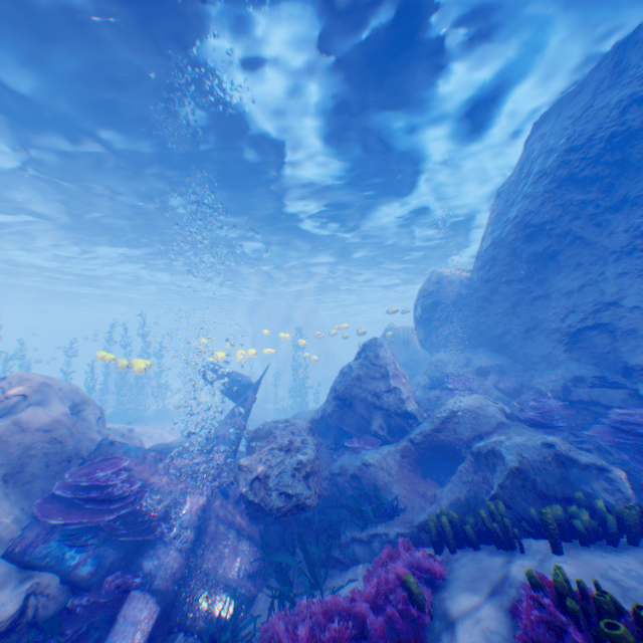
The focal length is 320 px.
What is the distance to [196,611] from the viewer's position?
19.7ft

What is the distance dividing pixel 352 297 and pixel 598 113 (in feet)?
113

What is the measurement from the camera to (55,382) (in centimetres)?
901

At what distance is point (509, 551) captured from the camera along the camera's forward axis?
4.95m

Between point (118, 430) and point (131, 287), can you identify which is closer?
point (118, 430)

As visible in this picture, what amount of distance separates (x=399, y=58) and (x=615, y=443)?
1101 cm

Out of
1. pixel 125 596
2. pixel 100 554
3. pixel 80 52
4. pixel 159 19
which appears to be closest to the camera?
pixel 125 596

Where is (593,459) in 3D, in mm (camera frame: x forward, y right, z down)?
(6180, 5224, 2655)

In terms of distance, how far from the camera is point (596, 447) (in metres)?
7.33

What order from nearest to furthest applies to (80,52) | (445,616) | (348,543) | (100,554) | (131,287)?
1. (445,616)
2. (100,554)
3. (348,543)
4. (80,52)
5. (131,287)

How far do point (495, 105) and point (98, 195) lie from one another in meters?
17.9

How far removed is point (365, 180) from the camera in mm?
15039

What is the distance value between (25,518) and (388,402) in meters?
8.87

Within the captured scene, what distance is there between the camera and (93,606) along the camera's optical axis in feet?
17.3

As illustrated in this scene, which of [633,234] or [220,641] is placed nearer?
[220,641]

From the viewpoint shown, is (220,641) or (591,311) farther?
(591,311)

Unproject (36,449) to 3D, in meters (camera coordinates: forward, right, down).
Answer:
(7.19, -6.37, 2.87)

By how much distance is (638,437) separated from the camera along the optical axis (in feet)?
21.9

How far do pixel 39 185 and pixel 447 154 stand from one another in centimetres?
1864

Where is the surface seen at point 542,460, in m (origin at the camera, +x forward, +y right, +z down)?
(6.20, 4.25, 2.68)

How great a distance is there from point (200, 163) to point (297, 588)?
48.7 ft

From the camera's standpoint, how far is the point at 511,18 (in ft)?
26.1

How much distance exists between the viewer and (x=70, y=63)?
905 cm
